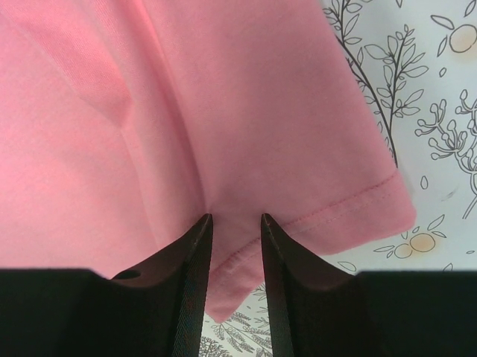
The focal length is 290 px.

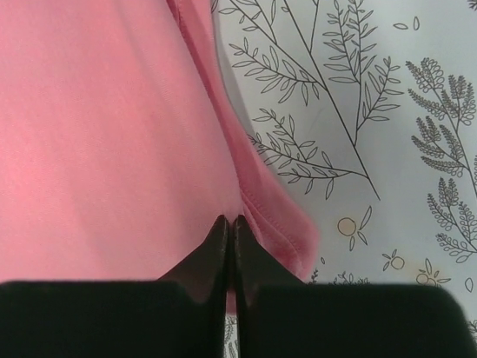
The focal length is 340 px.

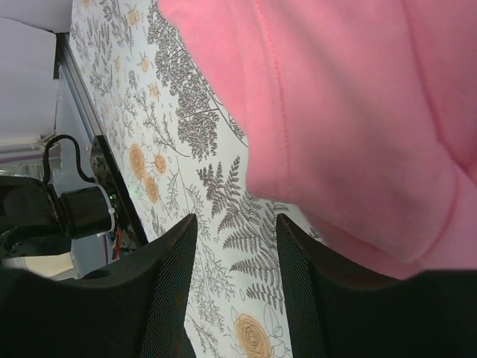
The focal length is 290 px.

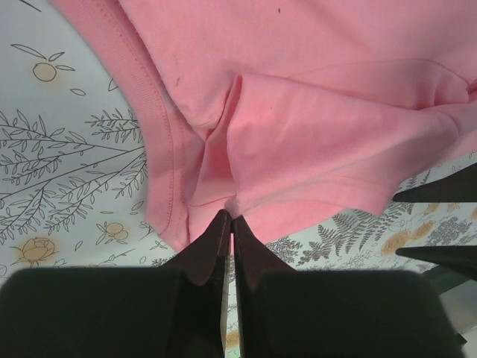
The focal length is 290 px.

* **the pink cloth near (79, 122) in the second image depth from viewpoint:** 147 mm
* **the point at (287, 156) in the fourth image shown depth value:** 170 mm
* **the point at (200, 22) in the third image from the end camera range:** 141 mm
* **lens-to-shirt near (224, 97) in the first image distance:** 127 mm
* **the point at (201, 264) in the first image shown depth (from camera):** 106 mm
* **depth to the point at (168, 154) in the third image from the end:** 146 mm
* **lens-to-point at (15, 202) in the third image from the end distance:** 158 mm
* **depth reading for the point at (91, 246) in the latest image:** 185 mm
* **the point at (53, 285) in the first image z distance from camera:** 33 mm
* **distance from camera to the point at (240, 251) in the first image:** 164 mm
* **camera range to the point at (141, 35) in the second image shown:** 136 mm
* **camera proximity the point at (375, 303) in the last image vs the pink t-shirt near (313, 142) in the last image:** the point at (375, 303) in the last image
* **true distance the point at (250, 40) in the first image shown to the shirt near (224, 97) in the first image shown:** 25 mm
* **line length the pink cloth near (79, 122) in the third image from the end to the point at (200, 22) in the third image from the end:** 67 mm
